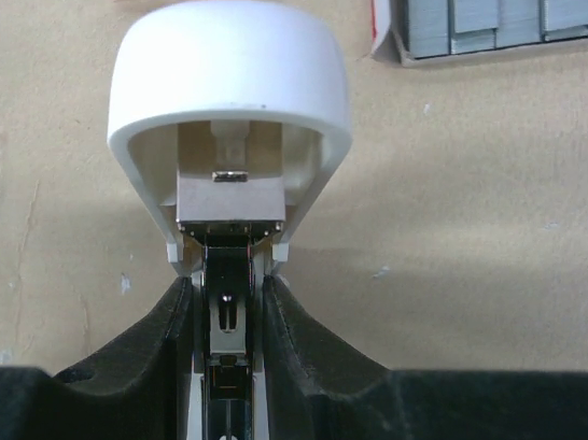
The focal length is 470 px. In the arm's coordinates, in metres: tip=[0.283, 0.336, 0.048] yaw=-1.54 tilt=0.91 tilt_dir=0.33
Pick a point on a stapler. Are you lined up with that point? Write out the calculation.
Stapler: pixel (232, 81)
Going straight down, the gripper lands at: (264, 274)
Offset right in the picture: about 0.026 m, after correcting for the viewing angle (in raw pixels, the point is left of the landing spot)
Offset up in the picture: about 0.044 m
Picture right, in the arm's axes = (cos(yaw), sin(yaw)) = (cos(-1.54), sin(-1.54)) = (0.031, -1.000)
Picture up, in the arm's axes = (-sin(yaw), cos(yaw)) = (1.000, 0.031)
Move = offset right * picture right + offset up * picture up = 0.026 * (0.031, -1.000) + 0.044 * (1.000, 0.031) = (0.045, -0.025) m
Target = tip + move = (0.283, 0.336) + (0.045, -0.025) = (0.328, 0.311) m
Distance to move = sqrt(0.045^2 + (-0.025)^2) = 0.051 m
Lined up (within 0.02 m)? 0.051 >= 0.02, so no
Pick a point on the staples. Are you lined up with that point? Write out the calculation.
Staples: pixel (512, 5)
Going straight down, the gripper lands at: (264, 274)
Offset right in the picture: about 0.083 m
Offset up in the picture: about 0.087 m
Picture right, in the arm's axes = (cos(yaw), sin(yaw)) = (cos(-1.54), sin(-1.54)) = (0.031, -1.000)
Picture up, in the arm's axes = (-sin(yaw), cos(yaw)) = (1.000, 0.031)
Move = offset right * picture right + offset up * picture up = 0.083 * (0.031, -1.000) + 0.087 * (1.000, 0.031) = (0.090, -0.080) m
Target = tip + move = (0.283, 0.336) + (0.090, -0.080) = (0.373, 0.256) m
Distance to move = sqrt(0.090^2 + (-0.080)^2) = 0.120 m
Lined up (within 0.02 m)? 0.120 >= 0.02, so no
